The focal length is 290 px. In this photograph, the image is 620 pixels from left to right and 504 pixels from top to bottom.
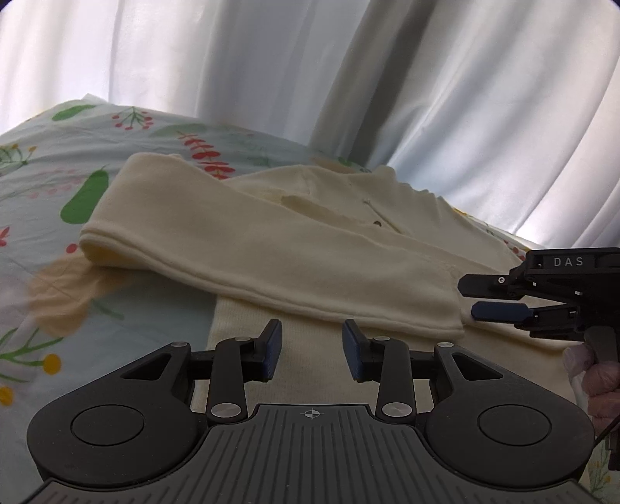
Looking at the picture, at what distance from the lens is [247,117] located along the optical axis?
1.326 ft

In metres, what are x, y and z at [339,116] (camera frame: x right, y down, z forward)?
(0.043, -0.210, 0.399)

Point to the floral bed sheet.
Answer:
[58,217]

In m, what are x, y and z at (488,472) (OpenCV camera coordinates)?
(0.034, 0.041, 0.036)

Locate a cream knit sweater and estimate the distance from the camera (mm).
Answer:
(349, 217), 277 mm

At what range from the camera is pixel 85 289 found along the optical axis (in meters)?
0.153

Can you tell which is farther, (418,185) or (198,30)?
(418,185)

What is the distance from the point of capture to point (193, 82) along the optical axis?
1.205 feet

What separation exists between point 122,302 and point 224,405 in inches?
5.56

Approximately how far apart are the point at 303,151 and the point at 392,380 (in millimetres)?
375

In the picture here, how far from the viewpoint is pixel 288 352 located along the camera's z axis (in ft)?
0.545

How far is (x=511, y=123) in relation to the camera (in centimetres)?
36.9

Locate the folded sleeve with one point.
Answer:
(271, 264)

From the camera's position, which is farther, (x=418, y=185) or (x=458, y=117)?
(x=418, y=185)

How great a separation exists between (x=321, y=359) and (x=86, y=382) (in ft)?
0.467

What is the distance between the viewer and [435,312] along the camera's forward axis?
19.8cm

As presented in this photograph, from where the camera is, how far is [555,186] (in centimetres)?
42.2

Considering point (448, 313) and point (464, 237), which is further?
point (464, 237)

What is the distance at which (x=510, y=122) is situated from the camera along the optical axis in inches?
14.52

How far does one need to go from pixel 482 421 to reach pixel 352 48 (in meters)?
0.415
